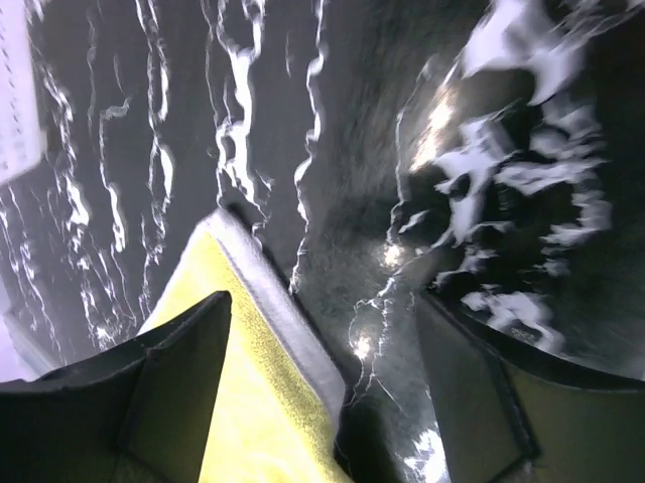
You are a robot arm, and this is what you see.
Input: how much further forward from the gripper tips to the white barcode label
Output: 15.4 centimeters.
Input: So is the white barcode label left of the fingers, or right of them?
Output: Left.
